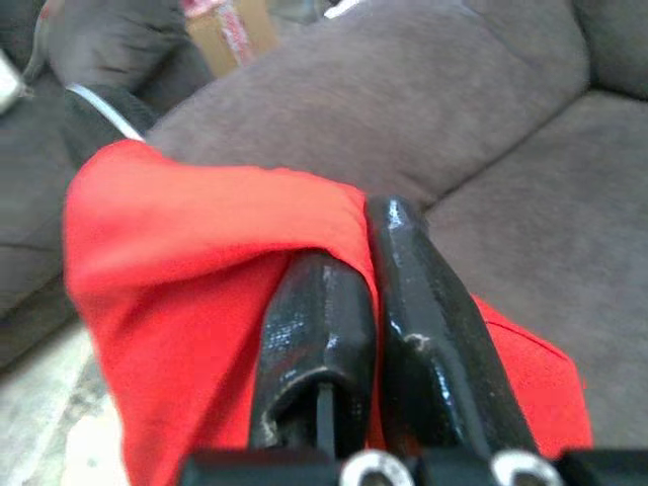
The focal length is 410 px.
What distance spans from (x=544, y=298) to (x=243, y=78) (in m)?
0.375

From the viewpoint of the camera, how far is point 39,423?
0.974m

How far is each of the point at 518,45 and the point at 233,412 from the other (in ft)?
1.615

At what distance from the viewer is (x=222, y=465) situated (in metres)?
0.048

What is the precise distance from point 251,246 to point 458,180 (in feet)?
1.229

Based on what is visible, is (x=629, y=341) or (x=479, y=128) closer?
(x=629, y=341)

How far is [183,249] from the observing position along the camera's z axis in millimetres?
89

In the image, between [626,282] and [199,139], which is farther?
[199,139]

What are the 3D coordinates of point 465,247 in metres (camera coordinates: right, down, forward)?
(0.141, 0.010, 0.402)

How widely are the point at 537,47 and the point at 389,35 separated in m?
0.163

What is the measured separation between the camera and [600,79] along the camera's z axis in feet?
1.507

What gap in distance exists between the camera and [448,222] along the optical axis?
0.429 m

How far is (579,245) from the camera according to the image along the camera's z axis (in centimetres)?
36.1

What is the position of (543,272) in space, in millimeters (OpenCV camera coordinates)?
(194, 31, 355)

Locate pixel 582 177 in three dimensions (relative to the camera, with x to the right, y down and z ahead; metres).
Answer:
(0.267, -0.061, 0.415)

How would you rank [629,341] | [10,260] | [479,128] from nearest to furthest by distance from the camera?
[629,341] < [479,128] < [10,260]

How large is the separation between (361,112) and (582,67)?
26.8 centimetres

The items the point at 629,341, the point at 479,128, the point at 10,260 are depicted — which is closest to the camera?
the point at 629,341

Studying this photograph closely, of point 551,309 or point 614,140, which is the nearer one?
point 551,309

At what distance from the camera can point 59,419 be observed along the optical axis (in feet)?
3.167

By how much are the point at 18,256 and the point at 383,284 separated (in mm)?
959

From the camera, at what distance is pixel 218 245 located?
0.082 meters

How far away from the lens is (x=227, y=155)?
0.399 metres
